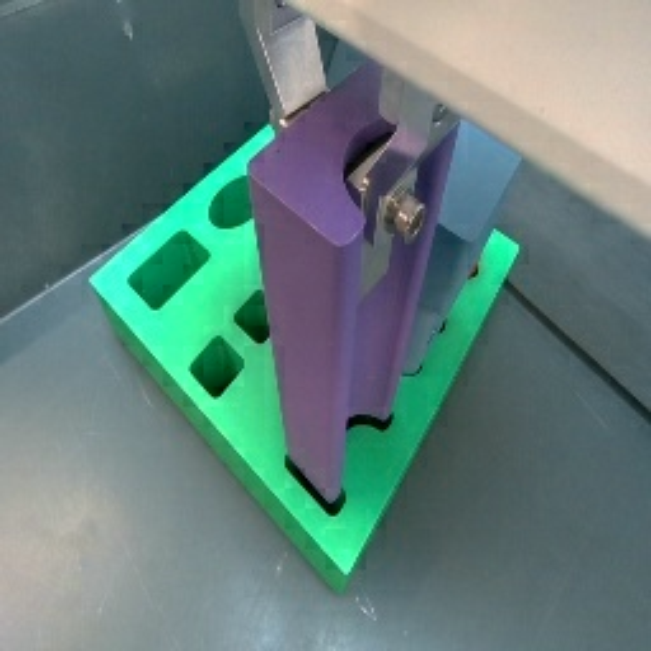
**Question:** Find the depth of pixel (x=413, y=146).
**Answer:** 4.5 inches

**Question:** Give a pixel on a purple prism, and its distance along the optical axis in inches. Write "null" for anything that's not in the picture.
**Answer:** (x=331, y=306), 5.0 inches

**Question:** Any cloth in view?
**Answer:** no

